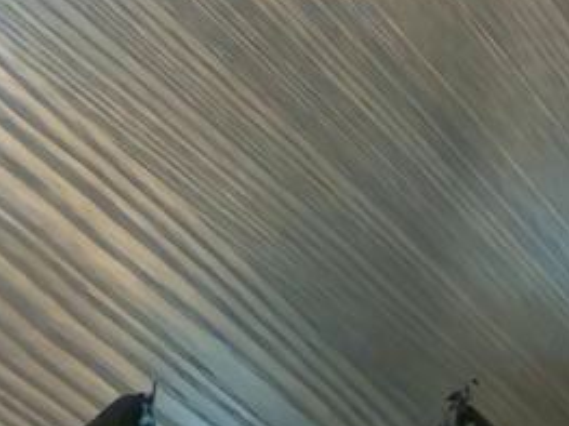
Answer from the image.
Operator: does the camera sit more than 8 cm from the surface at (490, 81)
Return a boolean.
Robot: true
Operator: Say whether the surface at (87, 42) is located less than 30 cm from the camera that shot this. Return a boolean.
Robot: true
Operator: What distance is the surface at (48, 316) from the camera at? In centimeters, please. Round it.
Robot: around 19 cm
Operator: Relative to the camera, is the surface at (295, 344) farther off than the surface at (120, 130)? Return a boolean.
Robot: true
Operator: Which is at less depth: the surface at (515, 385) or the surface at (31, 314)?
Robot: the surface at (31, 314)
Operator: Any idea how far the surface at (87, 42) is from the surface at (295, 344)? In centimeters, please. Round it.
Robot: around 10 cm
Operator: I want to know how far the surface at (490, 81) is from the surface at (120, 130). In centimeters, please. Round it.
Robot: around 9 cm
